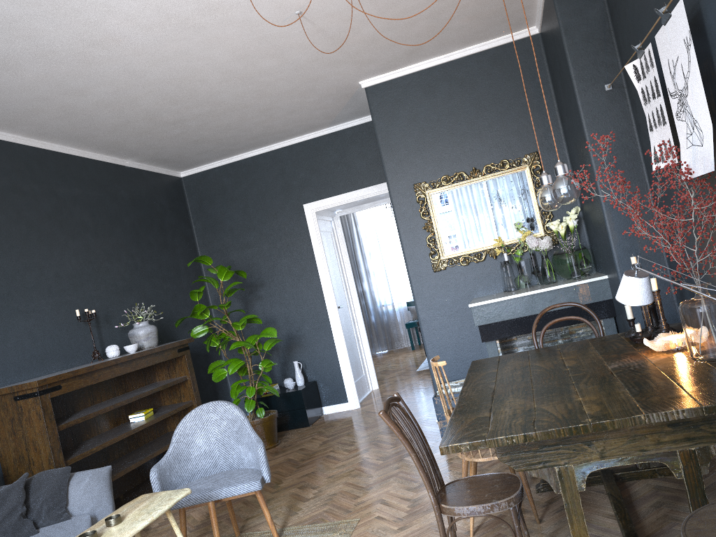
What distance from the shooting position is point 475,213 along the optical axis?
5.17 m

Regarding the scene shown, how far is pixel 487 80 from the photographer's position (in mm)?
5109

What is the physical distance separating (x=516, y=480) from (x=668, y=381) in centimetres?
70

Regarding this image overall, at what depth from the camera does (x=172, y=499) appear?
2799 millimetres

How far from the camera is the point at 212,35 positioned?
3.82 metres

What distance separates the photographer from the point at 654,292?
2982mm

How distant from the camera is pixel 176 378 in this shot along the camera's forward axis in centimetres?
555

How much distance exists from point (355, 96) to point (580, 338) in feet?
9.56

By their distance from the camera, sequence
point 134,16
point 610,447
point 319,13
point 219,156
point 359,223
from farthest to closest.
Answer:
point 359,223 → point 219,156 → point 319,13 → point 134,16 → point 610,447

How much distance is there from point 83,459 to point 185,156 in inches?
126

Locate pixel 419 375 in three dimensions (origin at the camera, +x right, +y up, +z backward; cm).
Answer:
(79, -123, -789)

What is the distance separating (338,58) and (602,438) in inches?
139

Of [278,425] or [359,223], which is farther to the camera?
[359,223]

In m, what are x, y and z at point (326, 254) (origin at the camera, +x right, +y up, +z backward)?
(-0.36, 0.28, -7.08)

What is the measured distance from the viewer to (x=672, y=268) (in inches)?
147

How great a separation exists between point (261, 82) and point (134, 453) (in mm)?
3143

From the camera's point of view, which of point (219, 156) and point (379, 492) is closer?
point (379, 492)

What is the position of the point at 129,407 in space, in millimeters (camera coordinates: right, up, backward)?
(-1938, -1094, -5264)

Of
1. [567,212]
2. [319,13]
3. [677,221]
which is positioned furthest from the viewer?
[567,212]

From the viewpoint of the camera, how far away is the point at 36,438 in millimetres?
3888

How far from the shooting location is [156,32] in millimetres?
3614

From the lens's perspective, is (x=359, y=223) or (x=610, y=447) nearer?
(x=610, y=447)

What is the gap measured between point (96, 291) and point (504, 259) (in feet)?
11.3
